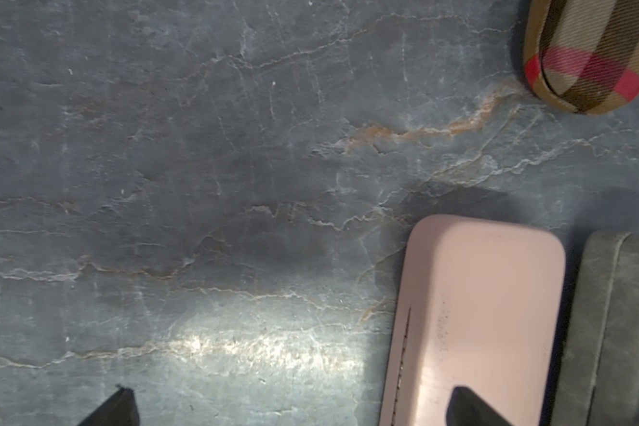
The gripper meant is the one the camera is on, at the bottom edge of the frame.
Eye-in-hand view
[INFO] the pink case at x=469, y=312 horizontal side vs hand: right
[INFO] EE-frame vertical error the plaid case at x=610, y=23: up 0.097 m
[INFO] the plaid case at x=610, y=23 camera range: 0.138 m
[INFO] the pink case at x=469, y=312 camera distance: 0.144 m
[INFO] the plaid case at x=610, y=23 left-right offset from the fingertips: right 0.139 m
